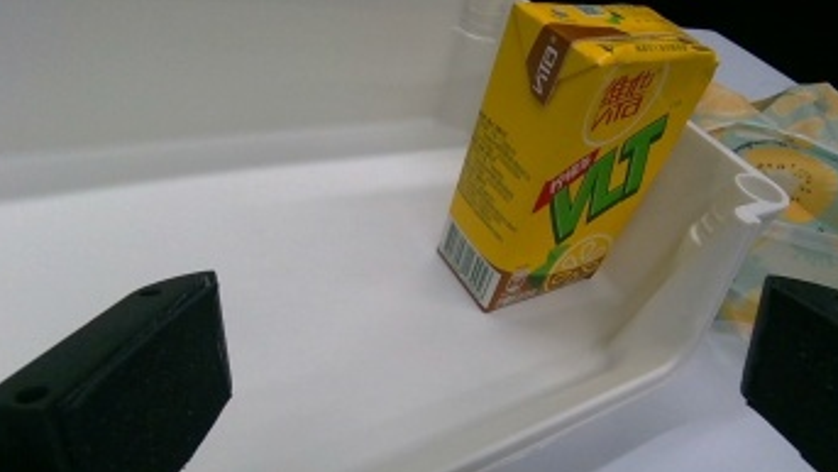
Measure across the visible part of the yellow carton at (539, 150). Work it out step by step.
Physical size ≈ 7.3 cm
Opposite edges: (474, 130), (649, 185)
Apparent size = √((649 - 474)² + (185 - 130)²) = 183 px
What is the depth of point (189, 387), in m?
0.08
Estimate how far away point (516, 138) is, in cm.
17.8
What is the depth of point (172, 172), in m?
0.23
